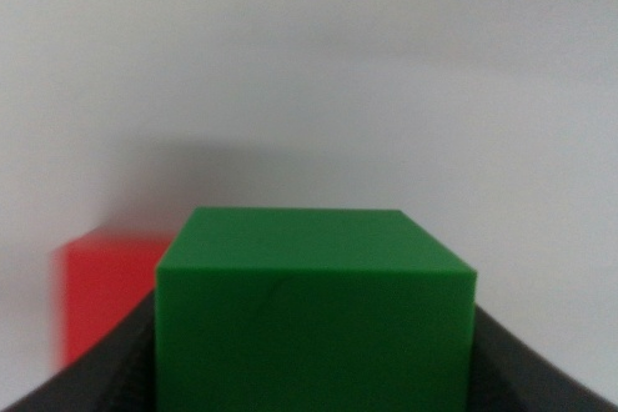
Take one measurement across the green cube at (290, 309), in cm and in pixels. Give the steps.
True span ~ 5.4 cm
Opposite edges: (156, 309), (473, 309)
Apparent span = 473 - 156 = 317 px
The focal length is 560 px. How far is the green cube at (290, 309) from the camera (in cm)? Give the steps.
Depth = focal length * true span / apparent span = 560 * 5.4 / 317 = 9.5 cm
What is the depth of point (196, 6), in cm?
24.2
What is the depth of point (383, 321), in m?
0.096
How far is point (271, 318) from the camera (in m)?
0.095
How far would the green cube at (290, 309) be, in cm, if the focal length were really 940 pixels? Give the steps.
Depth = focal length * true span / apparent span = 940 * 5.4 / 317 = 16.0 cm
